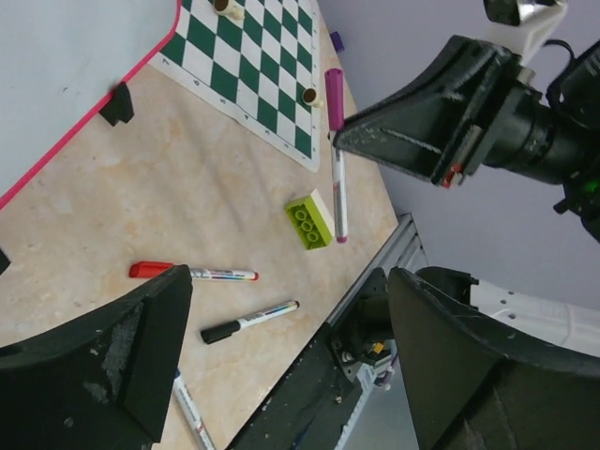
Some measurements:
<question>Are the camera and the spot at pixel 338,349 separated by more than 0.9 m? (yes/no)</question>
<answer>No</answer>
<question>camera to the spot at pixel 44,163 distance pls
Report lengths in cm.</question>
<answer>The camera is separated from the spot at pixel 44,163 by 25.5 cm.</answer>
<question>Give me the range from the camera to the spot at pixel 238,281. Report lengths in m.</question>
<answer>Relative to the camera, the spot at pixel 238,281 sits at a depth of 0.408 m.</answer>
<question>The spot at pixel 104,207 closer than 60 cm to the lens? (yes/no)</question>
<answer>Yes</answer>
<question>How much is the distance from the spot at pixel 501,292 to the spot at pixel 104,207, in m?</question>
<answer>The real-world distance between the spot at pixel 501,292 and the spot at pixel 104,207 is approximately 0.436 m.</answer>
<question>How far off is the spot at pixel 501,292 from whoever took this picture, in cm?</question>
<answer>The distance between the lens and the spot at pixel 501,292 is 48.3 cm.</answer>
